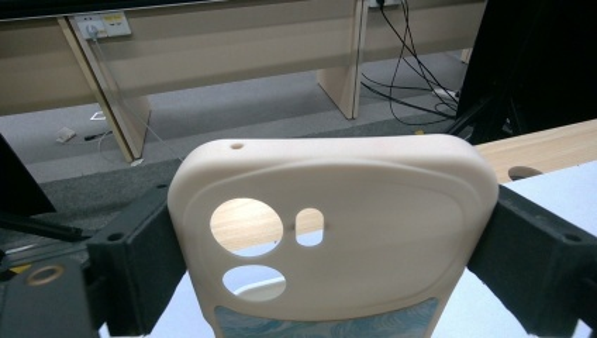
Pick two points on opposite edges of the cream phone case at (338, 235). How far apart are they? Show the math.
Actual size ≈ 8.0 cm
Edge pixels: (178, 235), (479, 235)
Apparent size = 479 − 178 = 301 px
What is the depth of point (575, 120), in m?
1.064
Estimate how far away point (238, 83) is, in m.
2.237
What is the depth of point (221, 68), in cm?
141.8
